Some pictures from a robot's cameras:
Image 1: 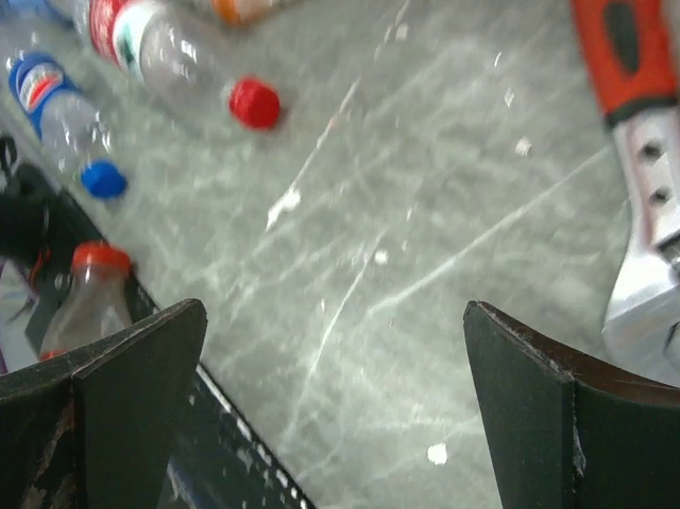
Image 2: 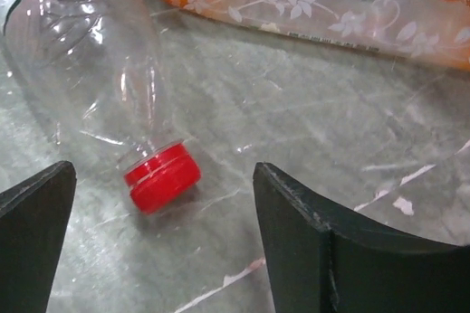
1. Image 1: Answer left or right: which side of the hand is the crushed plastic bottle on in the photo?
left
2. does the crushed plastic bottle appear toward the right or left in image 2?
left
